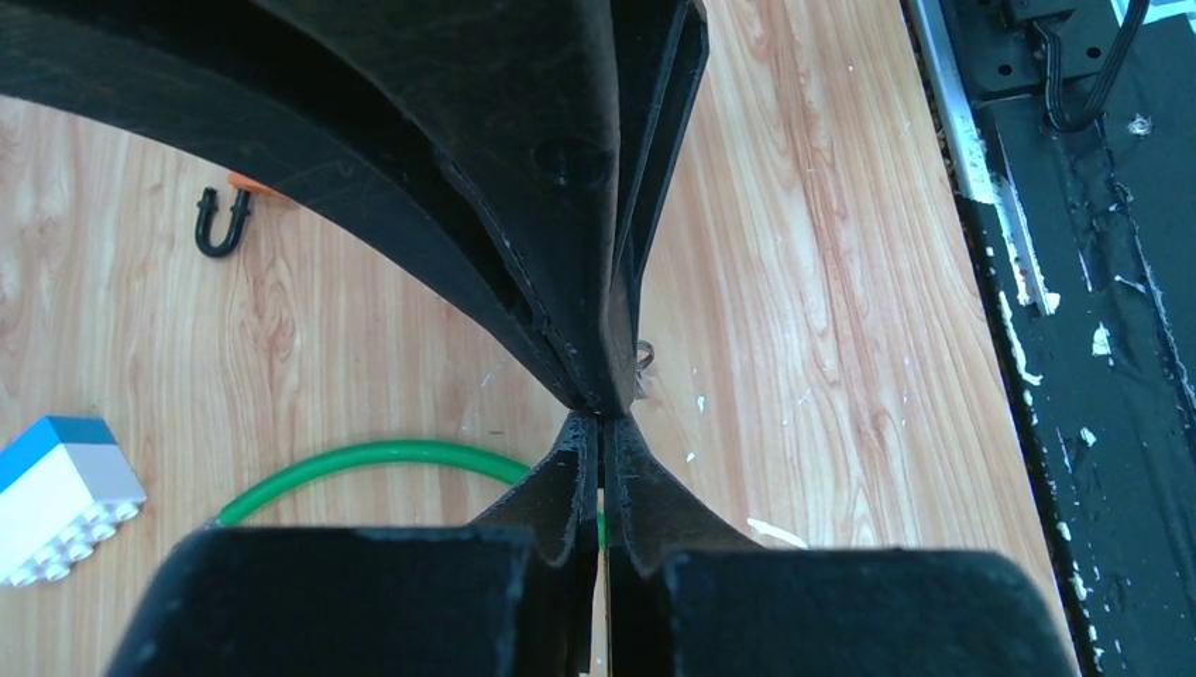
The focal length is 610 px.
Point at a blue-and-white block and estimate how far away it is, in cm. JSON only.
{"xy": [57, 494], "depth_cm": 30.4}
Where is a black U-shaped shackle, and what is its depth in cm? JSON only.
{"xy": [216, 250], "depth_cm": 34.8}
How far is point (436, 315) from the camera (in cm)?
32.5
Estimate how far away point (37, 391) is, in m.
0.354
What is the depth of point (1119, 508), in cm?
26.0
